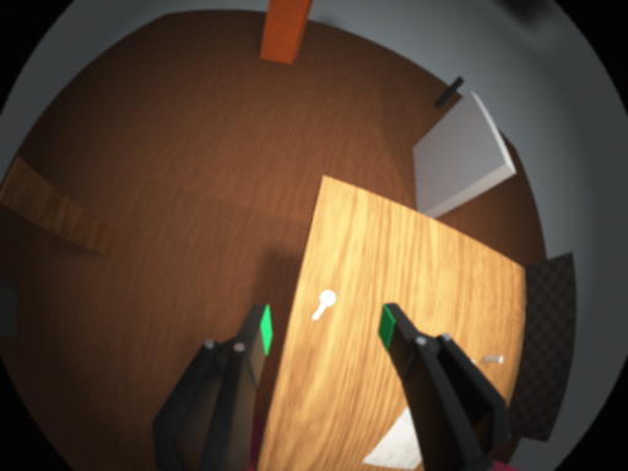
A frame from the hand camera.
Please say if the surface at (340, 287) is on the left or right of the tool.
right
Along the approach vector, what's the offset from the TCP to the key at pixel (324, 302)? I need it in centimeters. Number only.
20.4
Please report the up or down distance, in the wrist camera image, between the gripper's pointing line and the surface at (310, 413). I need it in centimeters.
29.8 down
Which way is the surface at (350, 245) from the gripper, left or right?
right
